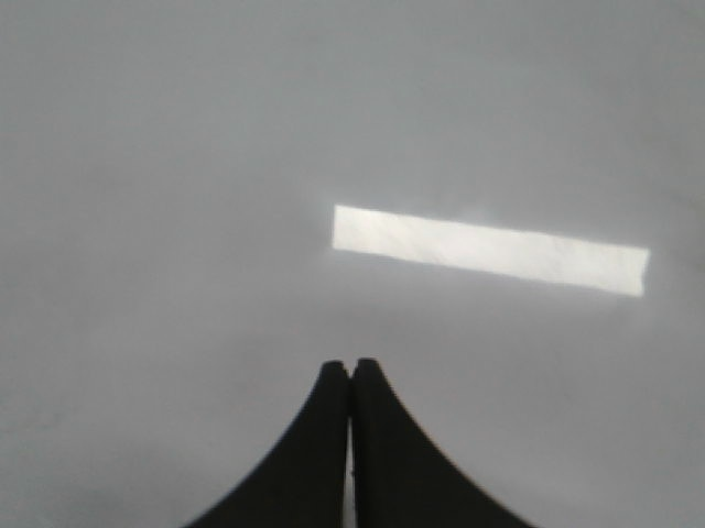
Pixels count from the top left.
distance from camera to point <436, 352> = 19.2 cm.
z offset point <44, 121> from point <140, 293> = 3.2 cm.
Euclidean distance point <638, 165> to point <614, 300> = 6.0 cm.
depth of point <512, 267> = 20.4 cm.
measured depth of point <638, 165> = 21.8 cm.
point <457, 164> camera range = 22.1 cm.
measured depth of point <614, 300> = 19.8 cm.
